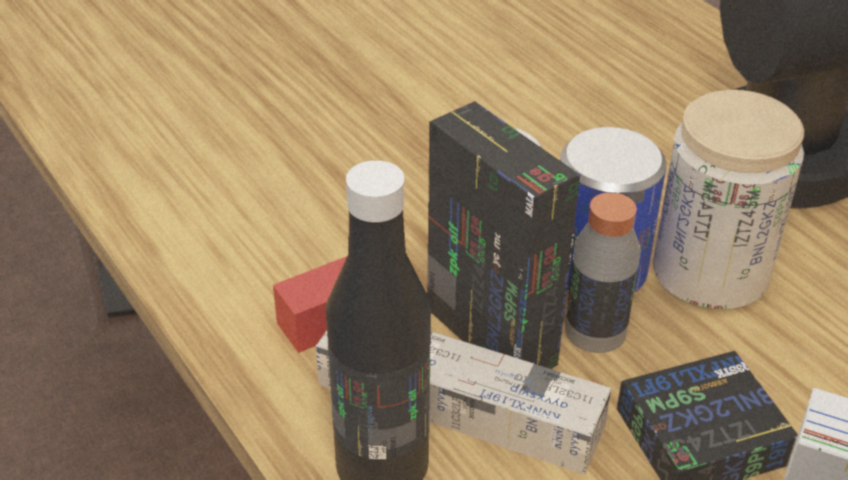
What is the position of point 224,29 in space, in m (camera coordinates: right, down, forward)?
(-0.195, -0.206, 1.173)

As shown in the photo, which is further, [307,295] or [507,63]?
[507,63]

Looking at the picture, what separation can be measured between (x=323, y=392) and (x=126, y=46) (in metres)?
0.491

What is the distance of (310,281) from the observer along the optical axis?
0.844 metres

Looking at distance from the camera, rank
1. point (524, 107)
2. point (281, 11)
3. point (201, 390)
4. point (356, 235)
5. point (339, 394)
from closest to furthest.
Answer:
point (356, 235)
point (339, 394)
point (201, 390)
point (524, 107)
point (281, 11)

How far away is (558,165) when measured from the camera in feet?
2.400

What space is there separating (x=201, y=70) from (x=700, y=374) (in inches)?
22.25

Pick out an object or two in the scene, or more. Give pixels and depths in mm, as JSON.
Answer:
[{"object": "bottle", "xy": [379, 338], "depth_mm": 657}]

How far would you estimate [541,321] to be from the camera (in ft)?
2.591

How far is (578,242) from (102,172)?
0.423m

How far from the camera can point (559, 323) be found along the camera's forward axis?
0.806 meters

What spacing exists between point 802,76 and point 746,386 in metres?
0.269

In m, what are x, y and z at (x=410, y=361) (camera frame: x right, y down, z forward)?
(-0.008, 0.069, 0.676)

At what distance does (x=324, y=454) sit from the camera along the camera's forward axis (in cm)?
77.6

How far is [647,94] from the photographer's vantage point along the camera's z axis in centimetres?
109.3

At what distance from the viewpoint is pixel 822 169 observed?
95.2cm

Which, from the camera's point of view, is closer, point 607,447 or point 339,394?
point 339,394

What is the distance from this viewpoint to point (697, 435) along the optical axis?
75.2 cm
